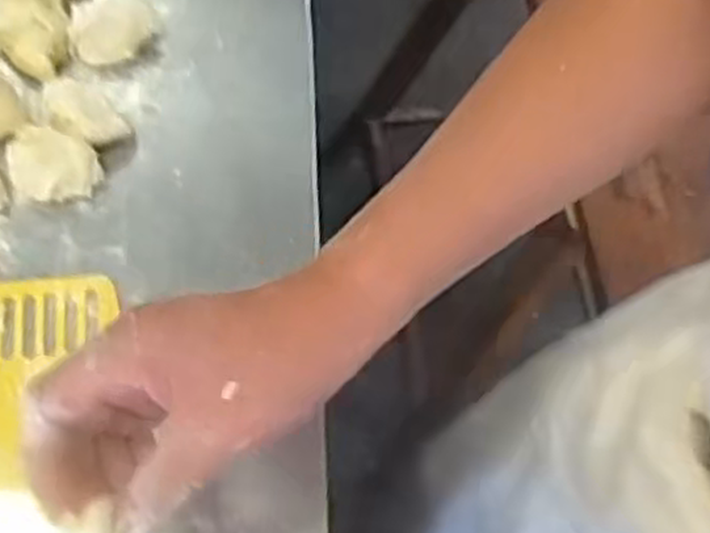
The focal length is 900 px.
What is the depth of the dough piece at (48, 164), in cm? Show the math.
Edge pixels: (5, 169), (102, 169)
Physical size ≈ 5.8 cm
Size in the image = 102 - 5 = 97 px
Distance from the camera = focal length · physical size / size in the image = 900 · 5.8 / 97 = 53.8 cm
